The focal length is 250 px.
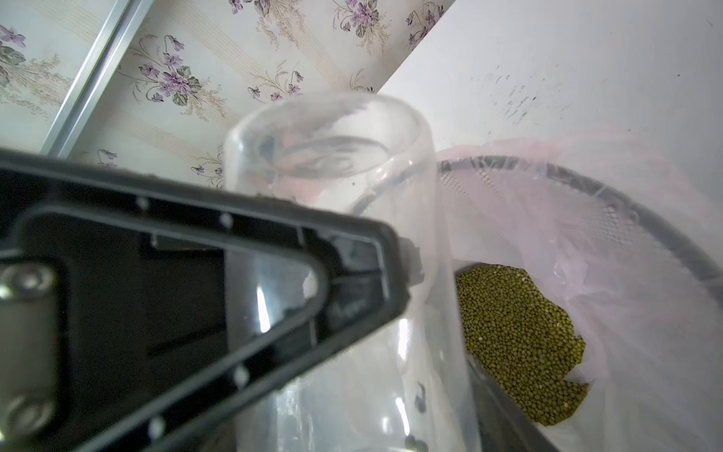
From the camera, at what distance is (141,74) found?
1.383ft

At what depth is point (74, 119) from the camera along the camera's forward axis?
396mm

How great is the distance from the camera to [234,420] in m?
0.075

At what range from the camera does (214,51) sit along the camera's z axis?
44.8 cm

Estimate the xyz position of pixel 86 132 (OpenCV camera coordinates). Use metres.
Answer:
(-0.482, -0.149, 0.438)

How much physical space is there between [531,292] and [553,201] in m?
0.243

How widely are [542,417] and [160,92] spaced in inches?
28.18

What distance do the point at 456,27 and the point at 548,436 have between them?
0.636 metres

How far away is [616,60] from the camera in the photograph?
1.187ft

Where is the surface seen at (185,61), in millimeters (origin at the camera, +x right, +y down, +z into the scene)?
(-310, -264, 438)

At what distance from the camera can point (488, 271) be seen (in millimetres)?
370

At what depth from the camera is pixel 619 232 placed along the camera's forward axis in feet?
0.397

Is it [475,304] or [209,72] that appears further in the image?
[209,72]

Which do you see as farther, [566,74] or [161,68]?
[161,68]

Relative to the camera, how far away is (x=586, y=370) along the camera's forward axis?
0.254m

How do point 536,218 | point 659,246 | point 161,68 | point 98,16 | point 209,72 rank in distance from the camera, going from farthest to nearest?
point 209,72 > point 161,68 > point 98,16 > point 536,218 > point 659,246

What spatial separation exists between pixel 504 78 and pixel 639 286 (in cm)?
42.6

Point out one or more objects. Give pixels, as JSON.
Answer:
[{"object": "clear jar", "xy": [333, 133]}]
